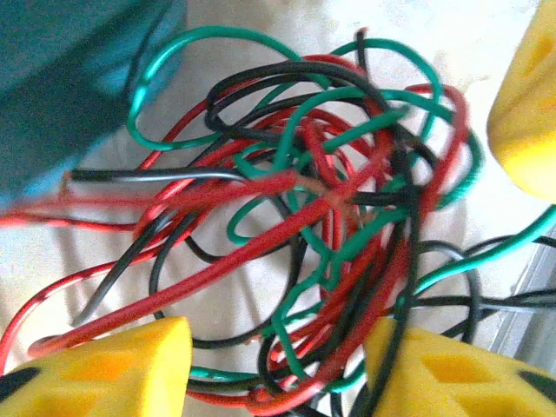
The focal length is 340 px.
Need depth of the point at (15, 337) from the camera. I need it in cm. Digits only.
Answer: 11.9
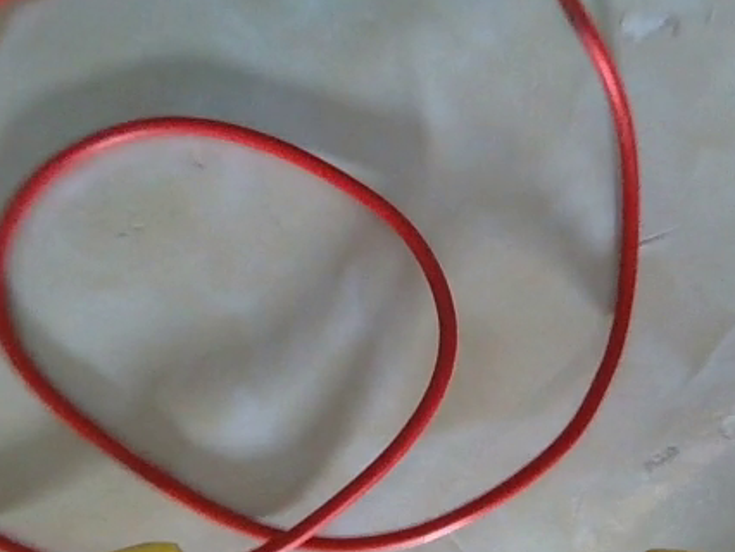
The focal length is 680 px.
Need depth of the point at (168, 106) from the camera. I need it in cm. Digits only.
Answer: 13.1
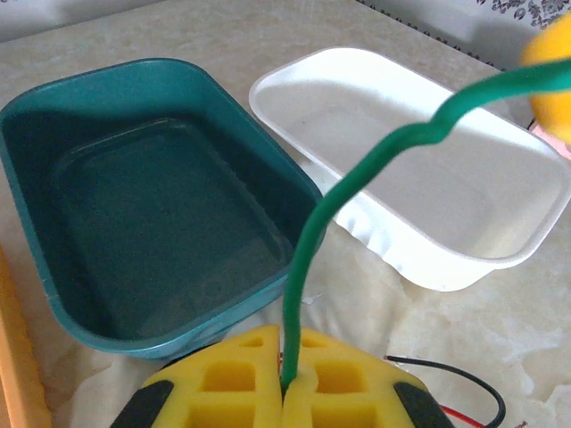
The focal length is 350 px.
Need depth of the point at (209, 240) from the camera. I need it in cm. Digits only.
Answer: 27.4
